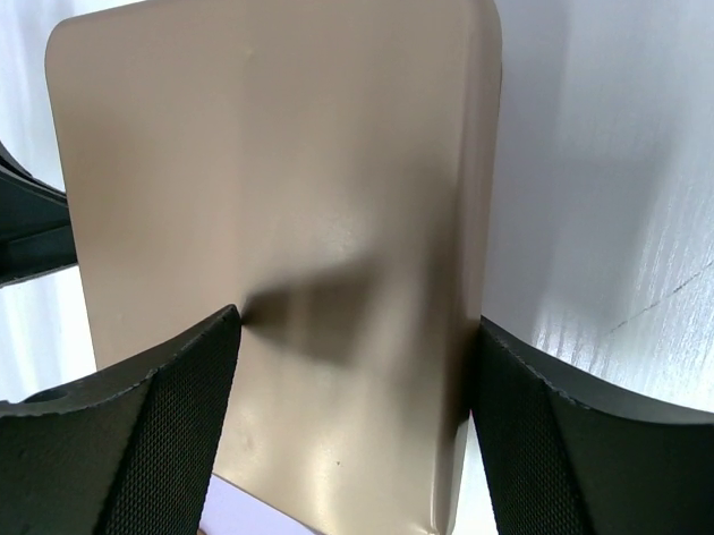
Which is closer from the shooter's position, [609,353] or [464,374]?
[464,374]

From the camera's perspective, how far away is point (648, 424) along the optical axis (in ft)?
0.205

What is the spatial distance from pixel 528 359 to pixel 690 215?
73 mm

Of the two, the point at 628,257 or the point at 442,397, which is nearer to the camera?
the point at 442,397

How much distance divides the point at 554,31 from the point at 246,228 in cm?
11.5

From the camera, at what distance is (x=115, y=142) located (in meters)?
0.167

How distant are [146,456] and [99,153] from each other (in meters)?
0.131

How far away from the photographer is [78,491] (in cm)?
6.9

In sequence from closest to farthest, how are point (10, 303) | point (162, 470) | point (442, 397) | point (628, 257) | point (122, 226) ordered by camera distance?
point (162, 470)
point (442, 397)
point (628, 257)
point (122, 226)
point (10, 303)

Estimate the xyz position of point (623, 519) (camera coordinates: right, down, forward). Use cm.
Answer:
(4.1, 3.8, 6.7)

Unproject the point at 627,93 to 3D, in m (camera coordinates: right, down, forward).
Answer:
(0.081, -0.052, 0.131)

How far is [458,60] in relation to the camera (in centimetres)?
9.8

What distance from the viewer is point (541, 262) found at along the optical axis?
0.157 m

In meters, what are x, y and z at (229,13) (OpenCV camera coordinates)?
(-0.037, -0.074, 0.127)

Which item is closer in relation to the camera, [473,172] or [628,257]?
[473,172]

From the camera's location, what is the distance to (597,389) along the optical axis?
0.288ft

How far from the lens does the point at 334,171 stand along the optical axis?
121 mm

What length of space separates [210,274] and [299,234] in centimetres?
4.3

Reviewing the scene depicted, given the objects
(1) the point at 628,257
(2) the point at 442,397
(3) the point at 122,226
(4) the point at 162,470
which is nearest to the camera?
(4) the point at 162,470

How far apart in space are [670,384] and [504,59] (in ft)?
0.394

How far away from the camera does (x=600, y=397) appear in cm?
8.3

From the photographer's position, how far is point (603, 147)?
13.8 centimetres

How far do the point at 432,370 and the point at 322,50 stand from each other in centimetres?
8.9
